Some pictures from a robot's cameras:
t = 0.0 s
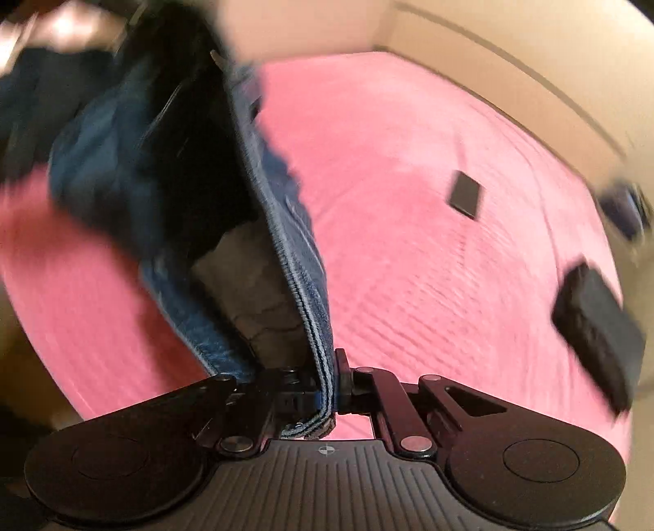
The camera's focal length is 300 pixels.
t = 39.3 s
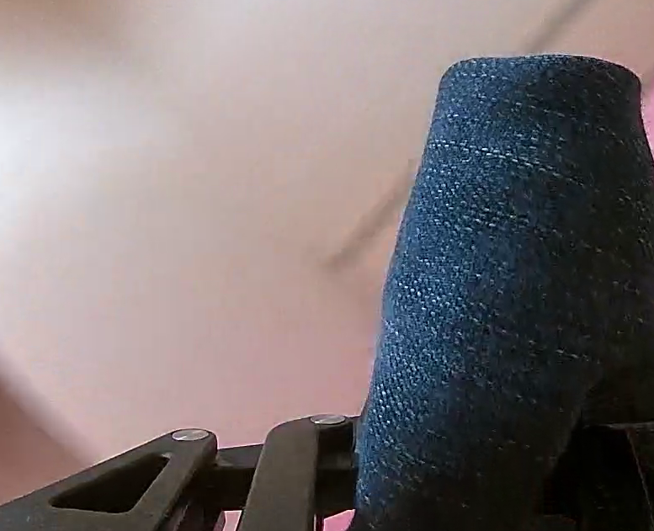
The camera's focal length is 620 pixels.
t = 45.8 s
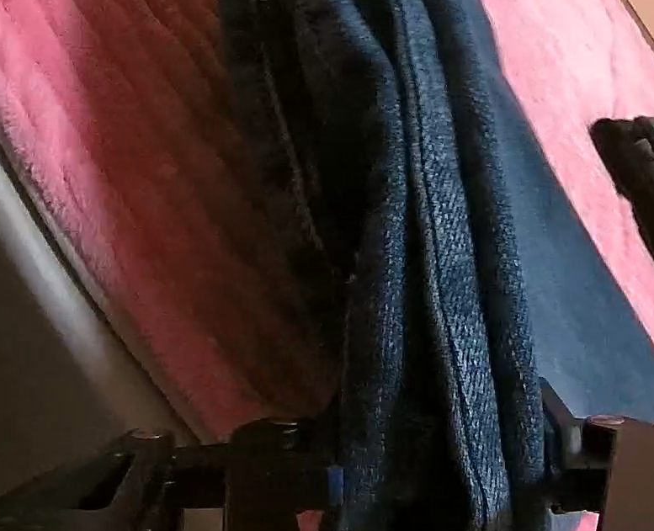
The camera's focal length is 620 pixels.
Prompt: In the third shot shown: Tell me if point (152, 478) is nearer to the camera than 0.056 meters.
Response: no

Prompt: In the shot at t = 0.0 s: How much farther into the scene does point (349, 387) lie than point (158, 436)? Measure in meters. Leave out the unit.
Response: 0.036

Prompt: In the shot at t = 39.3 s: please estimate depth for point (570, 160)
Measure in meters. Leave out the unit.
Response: 0.072

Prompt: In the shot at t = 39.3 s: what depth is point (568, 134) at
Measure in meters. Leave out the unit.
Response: 0.073

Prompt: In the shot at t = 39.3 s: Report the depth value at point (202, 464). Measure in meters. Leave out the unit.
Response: 0.088

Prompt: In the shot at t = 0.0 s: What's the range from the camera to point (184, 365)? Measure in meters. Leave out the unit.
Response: 0.175

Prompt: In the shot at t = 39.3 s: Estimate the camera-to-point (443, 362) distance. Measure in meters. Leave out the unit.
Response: 0.078

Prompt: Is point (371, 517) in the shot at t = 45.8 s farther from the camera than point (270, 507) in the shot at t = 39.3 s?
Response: yes

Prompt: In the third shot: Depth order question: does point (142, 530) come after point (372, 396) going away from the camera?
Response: no

